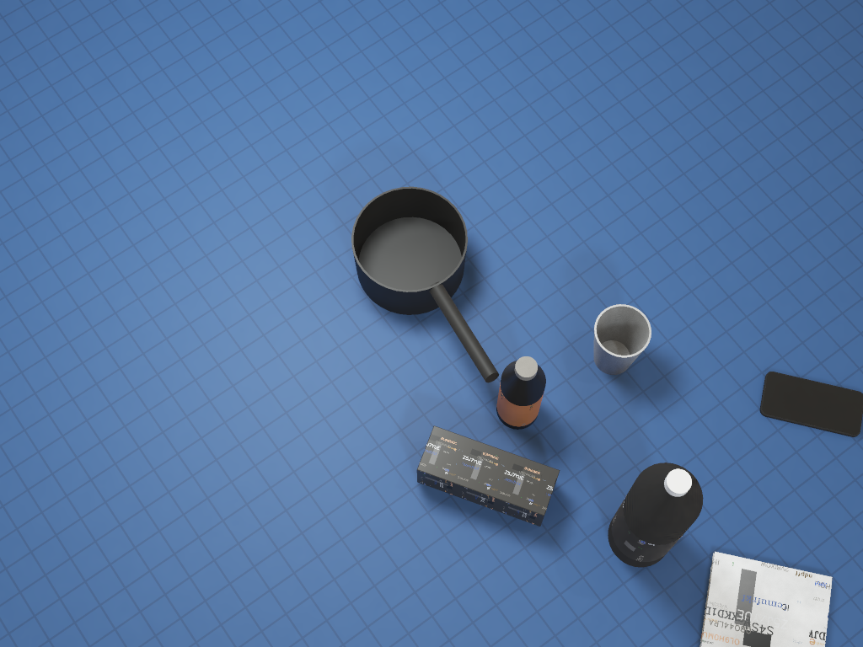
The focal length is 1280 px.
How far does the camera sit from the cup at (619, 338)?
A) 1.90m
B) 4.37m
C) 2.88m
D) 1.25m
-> A
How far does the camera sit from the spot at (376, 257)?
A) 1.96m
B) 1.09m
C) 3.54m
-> A
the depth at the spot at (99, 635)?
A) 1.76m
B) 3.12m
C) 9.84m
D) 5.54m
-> A
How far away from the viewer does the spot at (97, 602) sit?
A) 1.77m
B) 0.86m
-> A
